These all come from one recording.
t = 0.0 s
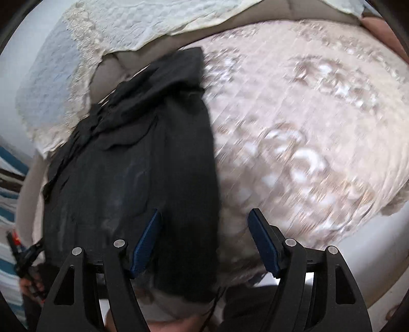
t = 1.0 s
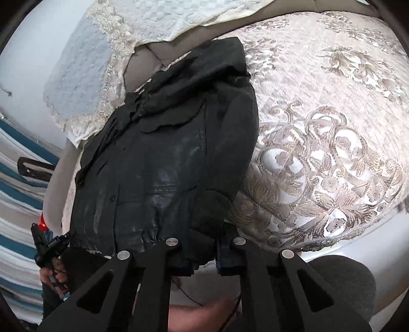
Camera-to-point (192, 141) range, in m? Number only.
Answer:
0.172
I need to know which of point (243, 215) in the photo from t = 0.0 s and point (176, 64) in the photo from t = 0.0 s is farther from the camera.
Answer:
point (176, 64) in the photo from t = 0.0 s
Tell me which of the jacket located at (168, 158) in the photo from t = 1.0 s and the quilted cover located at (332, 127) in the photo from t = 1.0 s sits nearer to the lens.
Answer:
quilted cover
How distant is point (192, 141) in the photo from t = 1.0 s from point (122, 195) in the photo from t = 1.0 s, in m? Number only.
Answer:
0.139
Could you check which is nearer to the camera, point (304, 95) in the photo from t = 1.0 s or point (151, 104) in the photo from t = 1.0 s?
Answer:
point (304, 95) in the photo from t = 1.0 s
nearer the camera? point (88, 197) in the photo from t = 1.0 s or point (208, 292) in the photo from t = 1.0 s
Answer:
point (88, 197) in the photo from t = 1.0 s
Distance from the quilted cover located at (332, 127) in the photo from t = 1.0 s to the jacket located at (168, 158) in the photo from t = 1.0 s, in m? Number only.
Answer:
0.180
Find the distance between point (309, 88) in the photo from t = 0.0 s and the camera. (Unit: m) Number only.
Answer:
0.130
